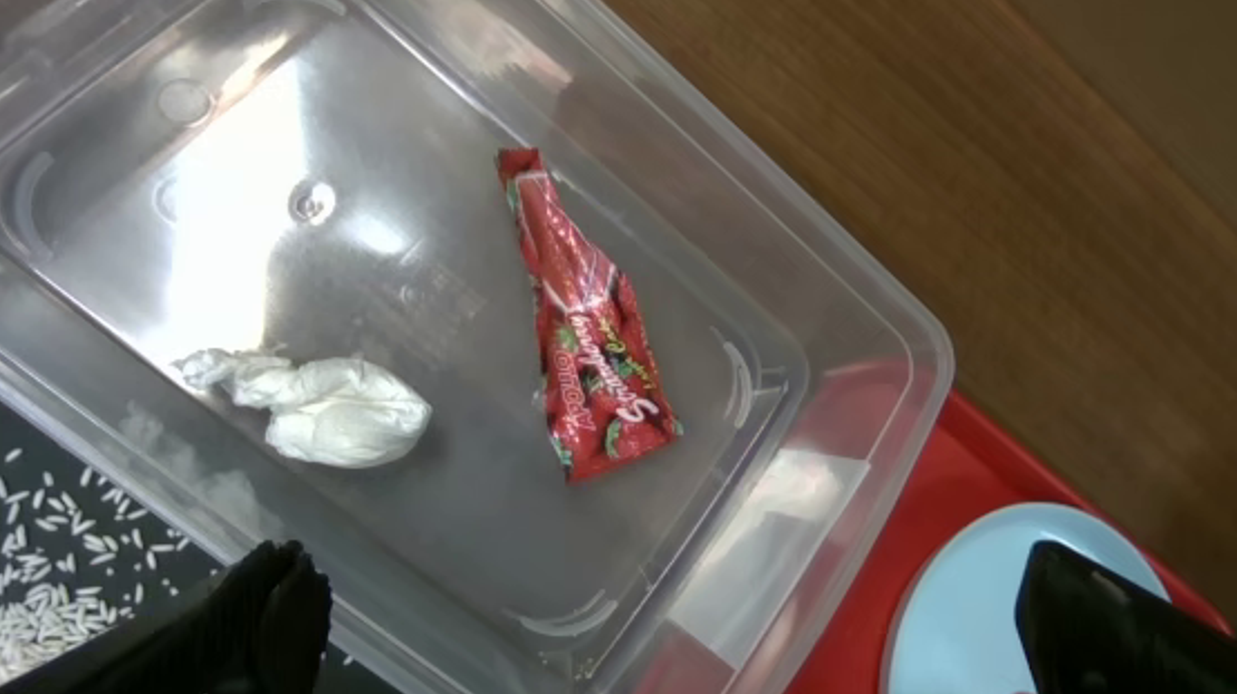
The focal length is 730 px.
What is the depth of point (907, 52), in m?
0.402
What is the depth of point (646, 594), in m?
0.300
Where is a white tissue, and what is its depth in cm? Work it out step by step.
Pixel: (347, 411)
Opposite edges: (298, 458), (303, 364)
Size in pixels = √((303 - 298)² + (458 - 364)²) = 94 px
True size ≈ 3.2 cm
Depth = focal length · true size / size in pixels = 730 · 3.2 / 94 = 24.9 cm
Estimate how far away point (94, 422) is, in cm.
17.4
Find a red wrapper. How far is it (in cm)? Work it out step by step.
Pixel: (606, 400)
Opposite edges: (518, 150), (626, 463)
Size in pixels = √((626 - 518)² + (463 - 150)²) = 331 px
True size ≈ 13.4 cm
Depth = focal length · true size / size in pixels = 730 · 13.4 / 331 = 29.6 cm
